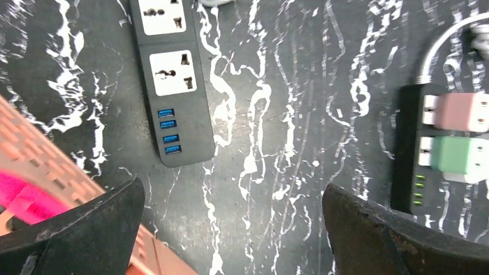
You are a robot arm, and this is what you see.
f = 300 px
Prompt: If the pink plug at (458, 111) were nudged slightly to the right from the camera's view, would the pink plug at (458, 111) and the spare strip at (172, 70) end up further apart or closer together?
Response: further apart

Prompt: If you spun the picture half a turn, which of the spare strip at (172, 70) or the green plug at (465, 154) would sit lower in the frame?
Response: the spare strip

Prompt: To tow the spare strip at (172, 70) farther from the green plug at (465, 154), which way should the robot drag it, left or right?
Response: left

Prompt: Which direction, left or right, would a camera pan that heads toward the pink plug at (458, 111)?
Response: right

